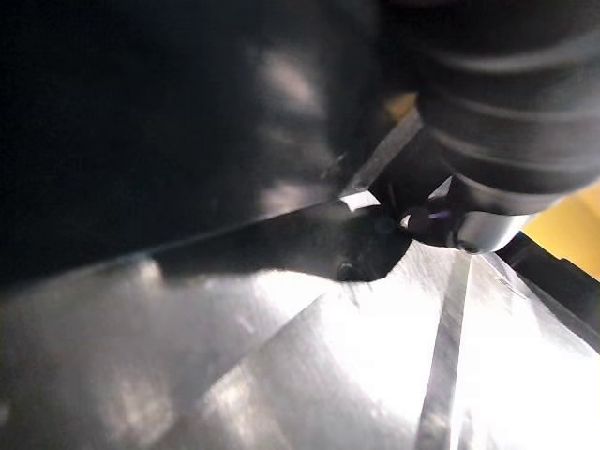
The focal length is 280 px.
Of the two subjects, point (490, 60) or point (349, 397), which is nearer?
point (490, 60)

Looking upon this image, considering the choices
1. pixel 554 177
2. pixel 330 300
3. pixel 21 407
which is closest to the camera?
pixel 21 407

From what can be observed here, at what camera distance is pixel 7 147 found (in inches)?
1.43

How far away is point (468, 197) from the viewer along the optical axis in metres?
0.086

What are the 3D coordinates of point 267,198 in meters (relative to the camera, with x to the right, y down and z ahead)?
(-0.011, -0.010, 0.078)

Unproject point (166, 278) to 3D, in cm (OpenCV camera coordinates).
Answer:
(-3.0, 0.9, 6.0)

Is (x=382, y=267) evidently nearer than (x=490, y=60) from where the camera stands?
No

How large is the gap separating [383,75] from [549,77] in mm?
35

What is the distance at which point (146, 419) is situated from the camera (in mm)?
47

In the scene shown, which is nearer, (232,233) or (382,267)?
(232,233)

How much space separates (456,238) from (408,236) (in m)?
0.028

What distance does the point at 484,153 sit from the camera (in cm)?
6.5

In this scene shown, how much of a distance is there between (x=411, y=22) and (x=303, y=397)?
0.079 meters

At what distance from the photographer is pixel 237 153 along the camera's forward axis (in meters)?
0.060

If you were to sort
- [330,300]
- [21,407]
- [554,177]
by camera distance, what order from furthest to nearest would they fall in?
[330,300]
[554,177]
[21,407]

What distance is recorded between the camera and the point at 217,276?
67 mm

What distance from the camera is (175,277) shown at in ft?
0.202

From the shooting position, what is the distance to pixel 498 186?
7.0cm

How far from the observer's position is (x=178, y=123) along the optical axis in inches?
1.89

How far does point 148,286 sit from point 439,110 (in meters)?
0.072

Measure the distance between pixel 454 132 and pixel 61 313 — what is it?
8.6 centimetres

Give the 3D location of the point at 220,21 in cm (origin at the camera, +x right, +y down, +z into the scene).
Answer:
(-1.2, -3.0, 3.9)

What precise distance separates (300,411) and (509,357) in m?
0.093
